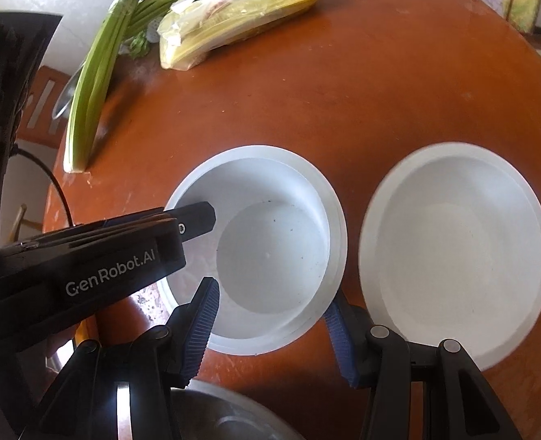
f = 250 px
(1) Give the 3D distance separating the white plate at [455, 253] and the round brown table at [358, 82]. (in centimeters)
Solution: 15.3 centimeters
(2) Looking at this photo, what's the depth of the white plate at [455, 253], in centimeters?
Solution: 12.0 centimeters
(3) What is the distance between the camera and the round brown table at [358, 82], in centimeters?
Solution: 18.0 centimeters
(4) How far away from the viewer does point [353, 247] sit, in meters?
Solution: 0.151 meters
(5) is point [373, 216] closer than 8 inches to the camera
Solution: Yes
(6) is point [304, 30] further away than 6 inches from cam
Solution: Yes
